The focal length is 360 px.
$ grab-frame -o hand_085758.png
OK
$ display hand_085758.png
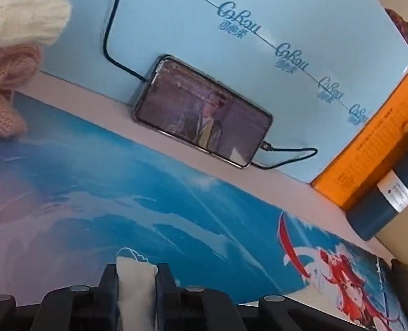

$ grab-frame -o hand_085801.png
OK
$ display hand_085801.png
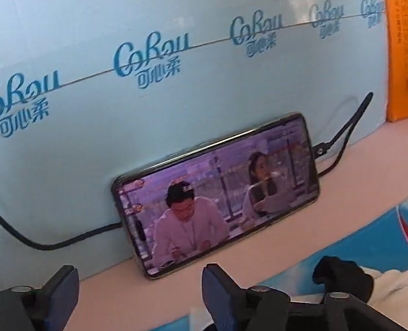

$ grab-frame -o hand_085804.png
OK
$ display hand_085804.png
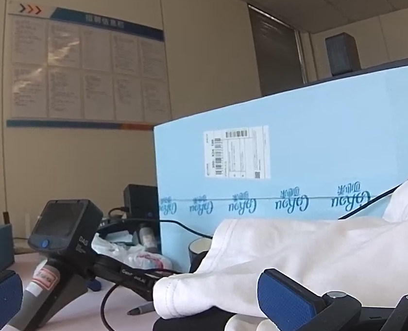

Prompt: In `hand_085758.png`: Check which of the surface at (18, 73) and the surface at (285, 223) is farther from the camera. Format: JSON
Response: {"value": "surface at (285, 223)"}

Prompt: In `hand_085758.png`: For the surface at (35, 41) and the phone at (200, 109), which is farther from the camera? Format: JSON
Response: {"value": "phone at (200, 109)"}

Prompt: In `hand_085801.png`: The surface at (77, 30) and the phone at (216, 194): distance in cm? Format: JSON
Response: {"value_cm": 14.5}

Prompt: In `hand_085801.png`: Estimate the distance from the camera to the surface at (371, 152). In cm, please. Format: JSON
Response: {"value_cm": 36.1}

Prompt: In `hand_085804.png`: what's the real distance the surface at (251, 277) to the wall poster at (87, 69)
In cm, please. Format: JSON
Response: {"value_cm": 215.1}

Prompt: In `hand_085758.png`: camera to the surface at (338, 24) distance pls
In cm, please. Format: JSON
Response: {"value_cm": 39.7}

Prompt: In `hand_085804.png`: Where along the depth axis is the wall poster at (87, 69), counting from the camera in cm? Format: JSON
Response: {"value_cm": 213.1}

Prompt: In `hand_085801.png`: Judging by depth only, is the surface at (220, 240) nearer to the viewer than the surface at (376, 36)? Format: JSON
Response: {"value": true}

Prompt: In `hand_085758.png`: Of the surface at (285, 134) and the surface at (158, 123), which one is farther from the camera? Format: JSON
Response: {"value": "surface at (285, 134)"}

